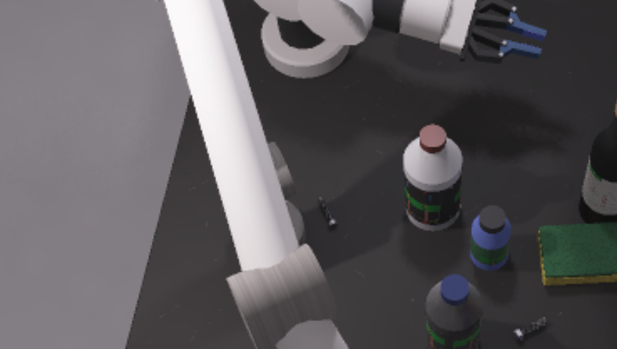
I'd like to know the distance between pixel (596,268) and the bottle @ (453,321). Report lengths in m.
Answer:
0.22 meters
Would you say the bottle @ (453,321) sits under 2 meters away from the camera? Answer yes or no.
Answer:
yes
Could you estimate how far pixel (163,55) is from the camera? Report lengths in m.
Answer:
2.31 meters
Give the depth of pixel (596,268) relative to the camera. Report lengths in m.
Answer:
1.28 meters
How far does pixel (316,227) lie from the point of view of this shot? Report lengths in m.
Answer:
1.37 meters
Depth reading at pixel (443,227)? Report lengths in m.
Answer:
1.35 meters
